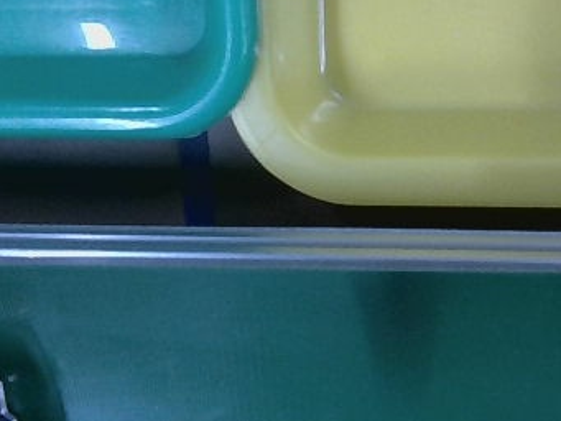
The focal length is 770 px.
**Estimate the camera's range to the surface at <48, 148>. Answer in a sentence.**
The camera is 10.2 in from the surface at <48, 148>.

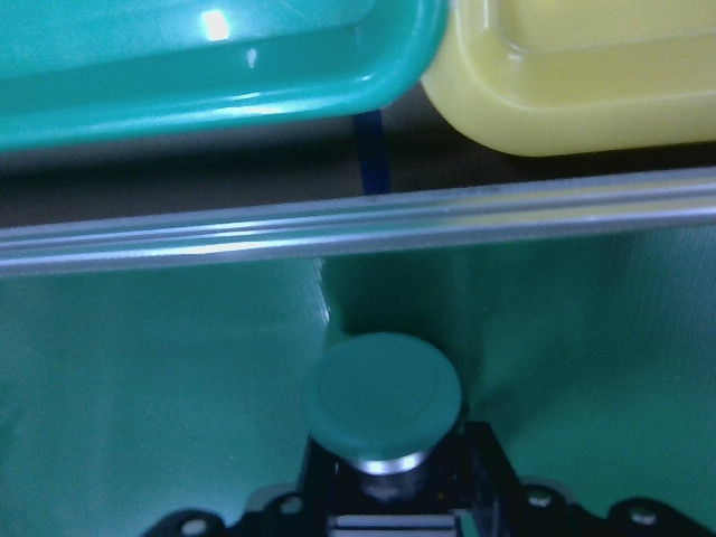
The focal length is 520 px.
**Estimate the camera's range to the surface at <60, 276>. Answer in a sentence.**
The camera is 5.8 in from the surface at <60, 276>.

